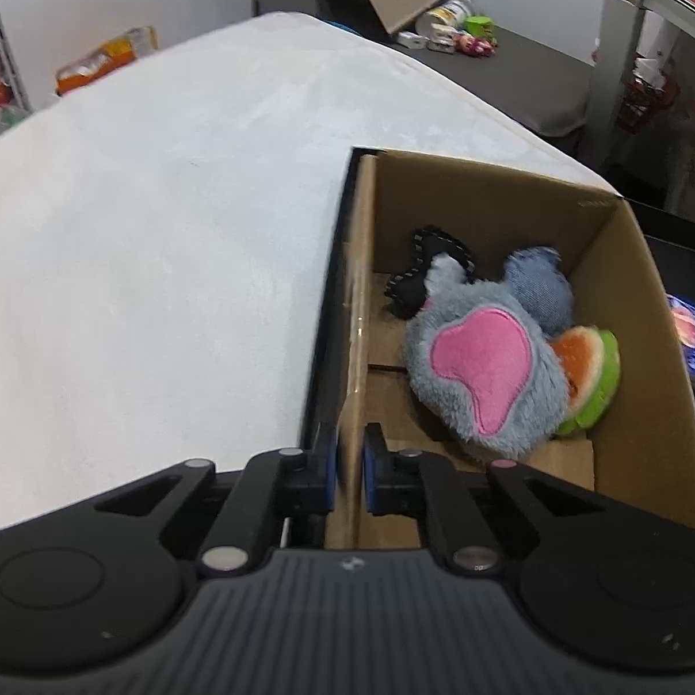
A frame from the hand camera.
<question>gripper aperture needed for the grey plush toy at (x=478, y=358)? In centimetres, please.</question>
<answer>The real width of the grey plush toy at (x=478, y=358) is roughly 6.3 cm.</answer>
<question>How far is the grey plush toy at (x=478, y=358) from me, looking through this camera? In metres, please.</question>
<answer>The distance between the lens and the grey plush toy at (x=478, y=358) is 0.178 m.</answer>
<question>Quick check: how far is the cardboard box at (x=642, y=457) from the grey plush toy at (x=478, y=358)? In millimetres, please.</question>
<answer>Taking depth into account, the cardboard box at (x=642, y=457) and the grey plush toy at (x=478, y=358) are 105 mm apart.</answer>
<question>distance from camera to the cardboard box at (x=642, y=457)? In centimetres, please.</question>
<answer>The range from the camera to the cardboard box at (x=642, y=457) is 17.2 cm.</answer>
